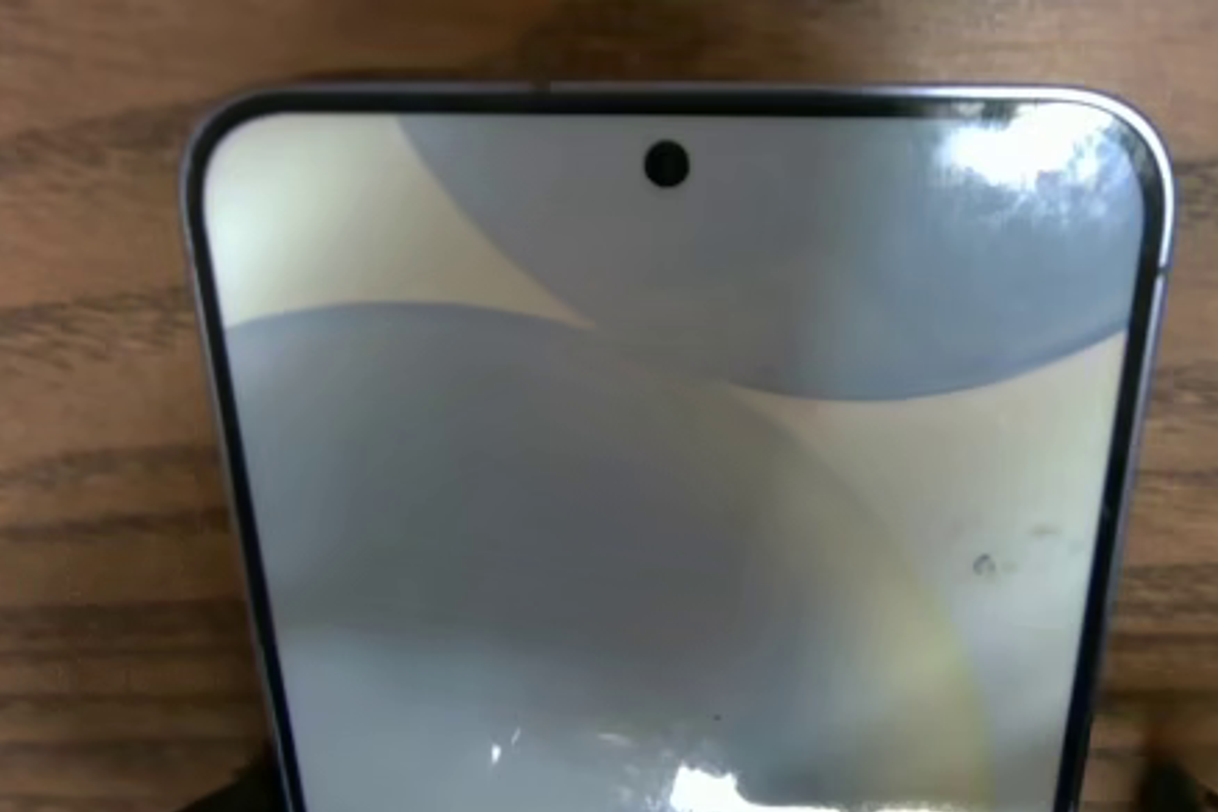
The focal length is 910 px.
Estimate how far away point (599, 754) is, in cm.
9.3
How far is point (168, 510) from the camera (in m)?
0.09
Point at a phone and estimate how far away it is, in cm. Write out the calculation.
Pixel: (682, 351)
Edge pixels: (240, 542), (1119, 542)
Size in the image = 1119 − 240 = 879 px
Actual size ≈ 8.3 cm
Depth = focal length × actual size / size in the image = 910 × 8.3 / 879 = 8.6 cm
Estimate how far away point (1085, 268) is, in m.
0.07
